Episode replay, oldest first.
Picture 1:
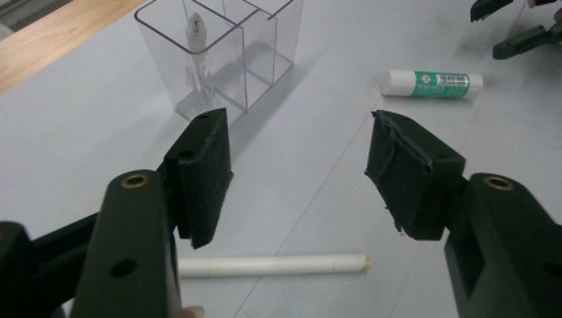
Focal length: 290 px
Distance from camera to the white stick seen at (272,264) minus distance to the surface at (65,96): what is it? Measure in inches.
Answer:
approximately -2.5 inches
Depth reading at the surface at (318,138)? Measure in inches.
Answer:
approximately 10.5 inches
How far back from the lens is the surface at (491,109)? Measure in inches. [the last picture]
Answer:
approximately 11.8 inches
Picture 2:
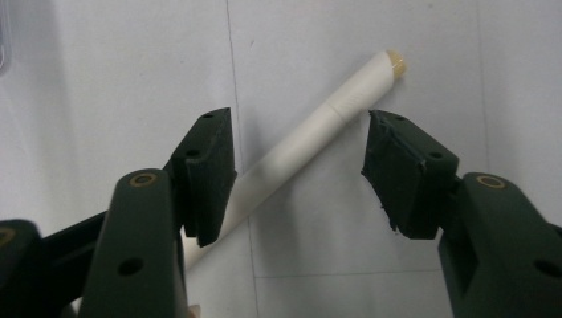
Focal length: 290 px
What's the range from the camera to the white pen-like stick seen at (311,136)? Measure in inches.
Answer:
approximately 4.1 inches
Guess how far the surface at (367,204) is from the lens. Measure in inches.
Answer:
approximately 4.3 inches
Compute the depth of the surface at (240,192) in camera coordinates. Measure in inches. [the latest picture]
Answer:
approximately 4.4 inches
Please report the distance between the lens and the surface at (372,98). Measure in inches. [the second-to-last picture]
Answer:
approximately 11.6 inches
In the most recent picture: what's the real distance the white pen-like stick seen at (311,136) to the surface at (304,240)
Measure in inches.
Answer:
approximately 1.6 inches
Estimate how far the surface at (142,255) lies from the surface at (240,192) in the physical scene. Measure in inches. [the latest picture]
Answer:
approximately 2.3 inches
